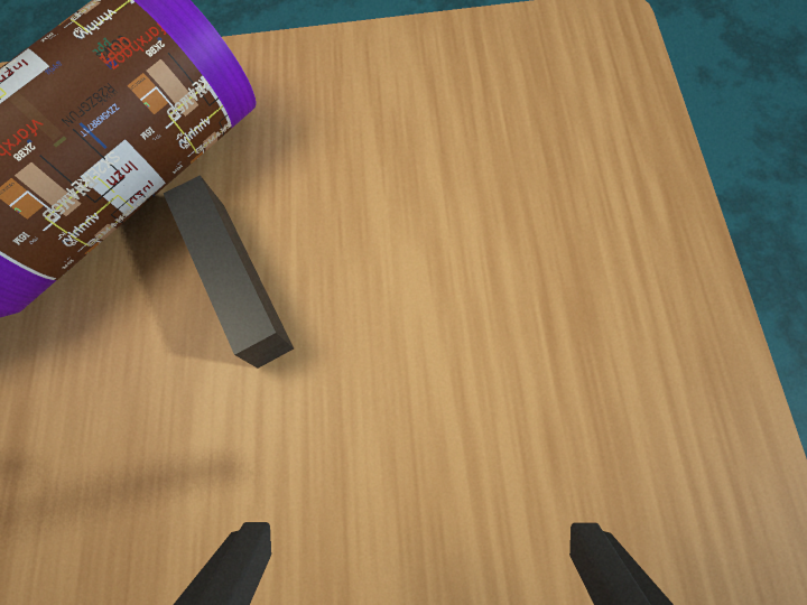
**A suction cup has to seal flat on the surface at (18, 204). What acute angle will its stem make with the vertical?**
54°

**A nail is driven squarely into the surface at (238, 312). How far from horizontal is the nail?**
90°

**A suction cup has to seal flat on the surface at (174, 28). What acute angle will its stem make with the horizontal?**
57°

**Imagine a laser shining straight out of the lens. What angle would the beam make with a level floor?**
71°

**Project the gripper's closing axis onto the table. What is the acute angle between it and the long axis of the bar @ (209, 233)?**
61°

